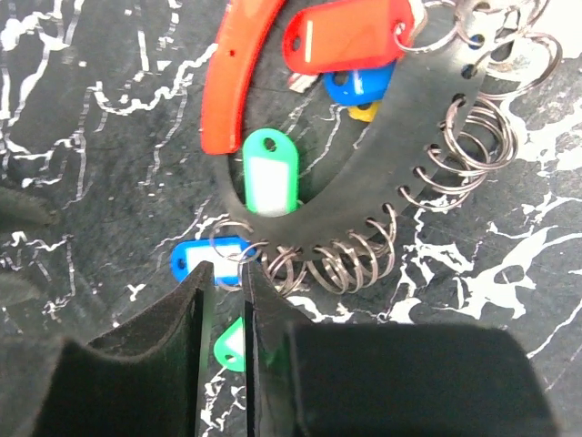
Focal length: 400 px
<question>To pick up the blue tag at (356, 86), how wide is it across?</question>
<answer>1.1 centimeters</answer>
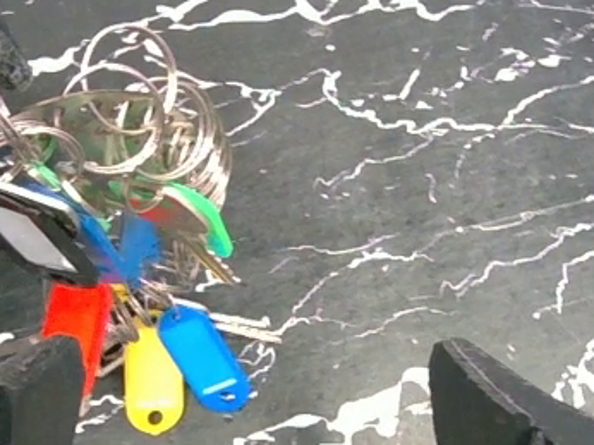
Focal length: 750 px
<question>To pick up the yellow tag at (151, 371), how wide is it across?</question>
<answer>2.1 centimeters</answer>
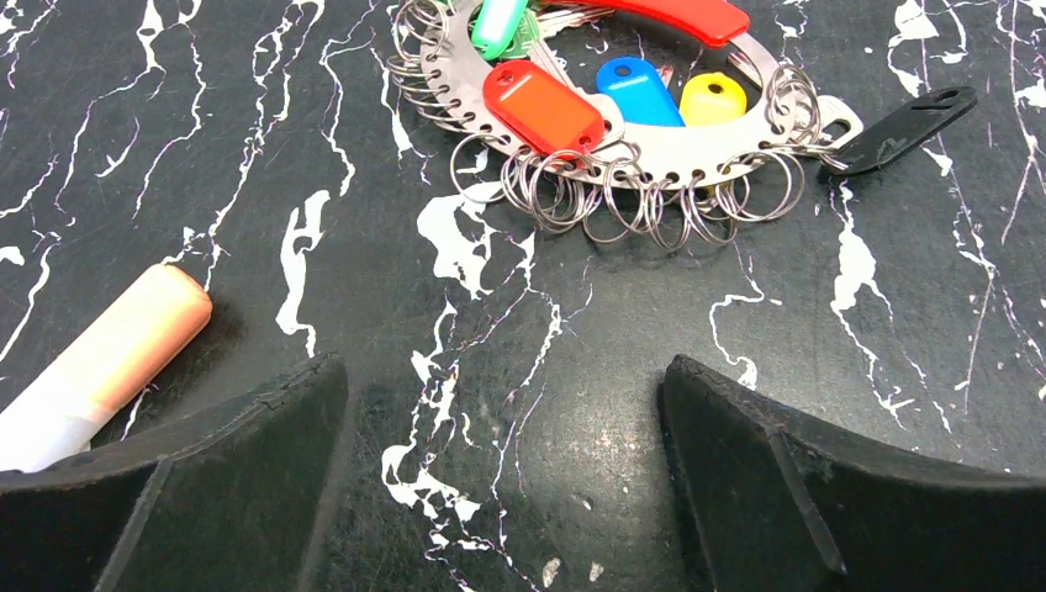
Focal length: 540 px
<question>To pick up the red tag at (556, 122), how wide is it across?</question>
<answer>2.3 centimeters</answer>
